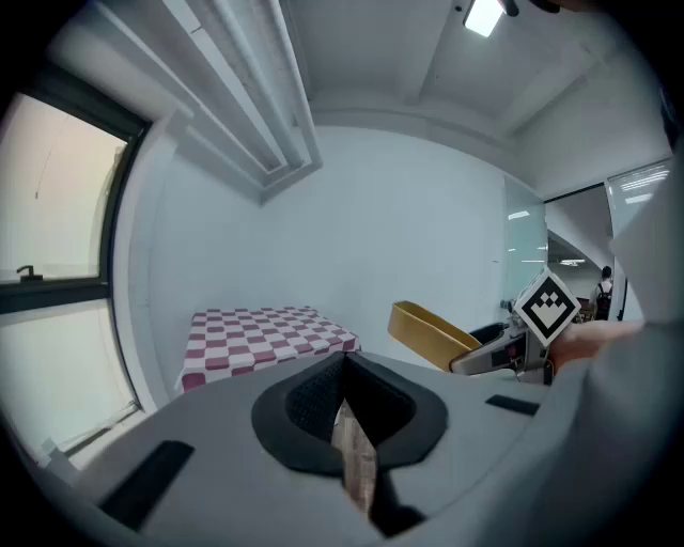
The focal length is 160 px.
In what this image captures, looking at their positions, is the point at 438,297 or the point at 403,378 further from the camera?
the point at 438,297

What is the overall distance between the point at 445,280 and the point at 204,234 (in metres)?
1.817

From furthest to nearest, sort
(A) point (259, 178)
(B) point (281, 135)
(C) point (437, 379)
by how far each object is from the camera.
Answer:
(A) point (259, 178), (B) point (281, 135), (C) point (437, 379)

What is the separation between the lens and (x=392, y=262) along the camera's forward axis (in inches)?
50.81

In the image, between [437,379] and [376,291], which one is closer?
[437,379]

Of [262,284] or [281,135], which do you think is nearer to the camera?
[281,135]

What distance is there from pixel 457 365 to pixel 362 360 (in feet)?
0.541

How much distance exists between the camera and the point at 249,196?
1.173 metres

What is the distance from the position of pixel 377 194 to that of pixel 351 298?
905mm

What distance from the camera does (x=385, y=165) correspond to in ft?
4.110

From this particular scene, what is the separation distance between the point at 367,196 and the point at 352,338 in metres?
1.109

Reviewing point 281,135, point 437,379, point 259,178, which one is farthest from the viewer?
point 259,178

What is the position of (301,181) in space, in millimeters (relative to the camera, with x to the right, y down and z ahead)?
(-371, -832, 1313)

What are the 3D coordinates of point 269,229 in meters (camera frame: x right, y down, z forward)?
(-0.654, -0.395, 1.340)

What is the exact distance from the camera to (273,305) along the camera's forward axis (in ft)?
4.431

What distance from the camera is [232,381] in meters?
0.062

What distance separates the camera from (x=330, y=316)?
4.356 feet

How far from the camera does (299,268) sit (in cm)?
133.7

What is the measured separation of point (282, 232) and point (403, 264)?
1.066 metres

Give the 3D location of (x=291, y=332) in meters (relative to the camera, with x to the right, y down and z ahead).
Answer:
(-0.270, 0.310, 0.789)

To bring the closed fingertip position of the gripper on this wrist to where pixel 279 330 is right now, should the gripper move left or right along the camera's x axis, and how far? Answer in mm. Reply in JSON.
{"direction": "left", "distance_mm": 341}

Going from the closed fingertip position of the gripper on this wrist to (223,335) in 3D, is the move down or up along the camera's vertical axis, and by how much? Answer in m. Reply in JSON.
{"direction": "down", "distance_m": 0.228}

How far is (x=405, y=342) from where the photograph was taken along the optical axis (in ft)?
0.744

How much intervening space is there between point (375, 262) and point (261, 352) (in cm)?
102.6

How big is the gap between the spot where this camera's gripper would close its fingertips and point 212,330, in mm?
827

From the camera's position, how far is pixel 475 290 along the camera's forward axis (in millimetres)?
1242

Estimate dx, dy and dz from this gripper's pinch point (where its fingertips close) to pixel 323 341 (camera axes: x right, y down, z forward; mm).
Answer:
(-106, 284, 648)
